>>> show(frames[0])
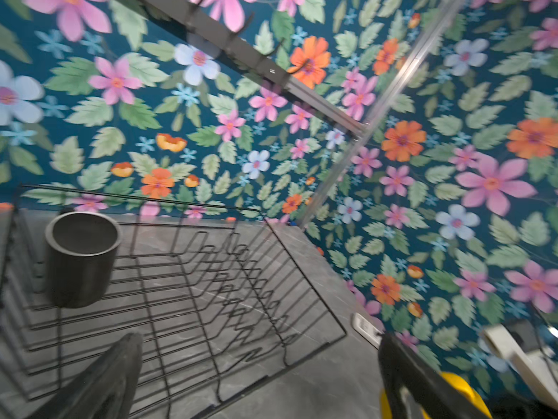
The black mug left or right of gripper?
left
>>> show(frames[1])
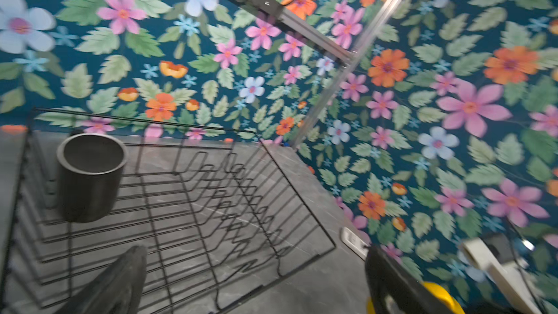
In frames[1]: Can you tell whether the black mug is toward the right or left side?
left
